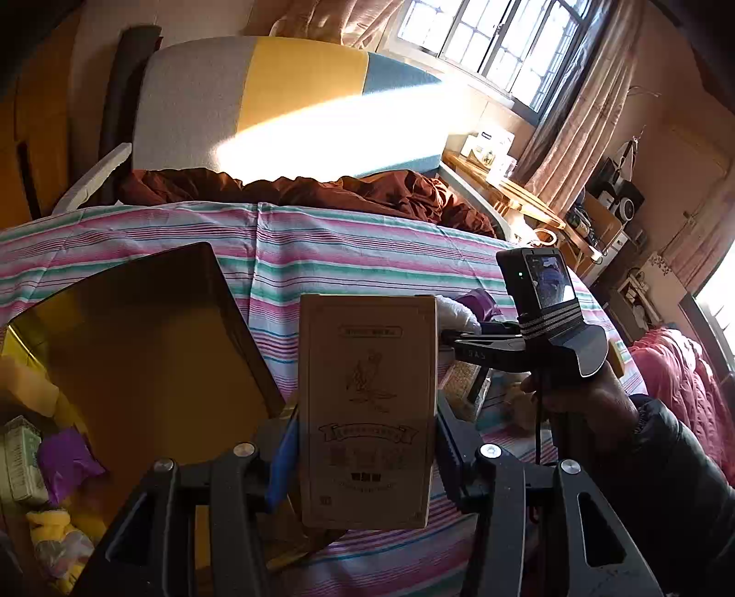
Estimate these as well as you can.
(1) Nearer to camera: the spot at (500, 475), or the spot at (153, 266)?
Solution: the spot at (500, 475)
(2) Estimate how far from the lens the spot at (180, 379) is.
Solution: 0.202 metres
(3) Can you tell how much farther the camera is from the spot at (196, 283) than from the spot at (257, 487)?
Solution: 0.199 metres
(4) Is it the spot at (268, 194) or the spot at (336, 478) that's farther from the camera?
Solution: the spot at (268, 194)
(5) Not the pixel distance, the real one: how far is the spot at (257, 487) from the spot at (268, 194)?
Solution: 0.453 metres
